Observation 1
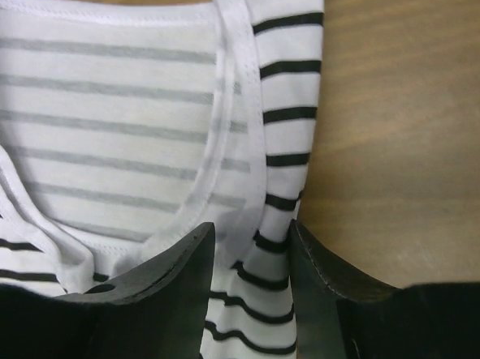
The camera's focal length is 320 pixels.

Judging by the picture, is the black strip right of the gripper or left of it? Right.
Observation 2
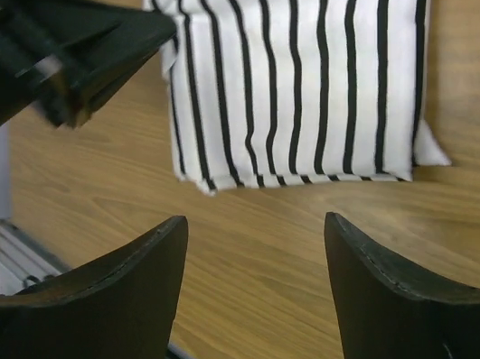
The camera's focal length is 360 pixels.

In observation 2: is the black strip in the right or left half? Right.
